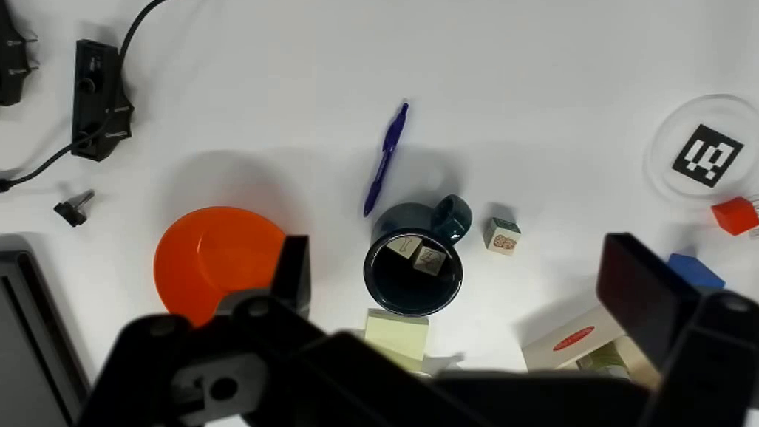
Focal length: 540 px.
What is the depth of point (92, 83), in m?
0.576
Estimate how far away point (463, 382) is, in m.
0.094
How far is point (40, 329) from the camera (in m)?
0.712
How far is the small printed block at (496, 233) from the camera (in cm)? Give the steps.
Real span ≈ 4.1 cm
Opposite edges: (483, 229), (517, 241)
Apparent span = √((517 − 483)² + (241 − 229)²) = 36 px
Distance from the camera = focal length × real span / apparent span = 540 × 4.1 / 36 = 61.5 cm
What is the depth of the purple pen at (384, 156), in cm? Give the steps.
Real span ≈ 14.4 cm
Opposite edges: (363, 215), (405, 100)
Apparent span = √((405 − 363)² + (215 − 100)²) = 122 px
Distance from the camera = focal length × real span / apparent span = 540 × 14.4 / 122 = 63.7 cm
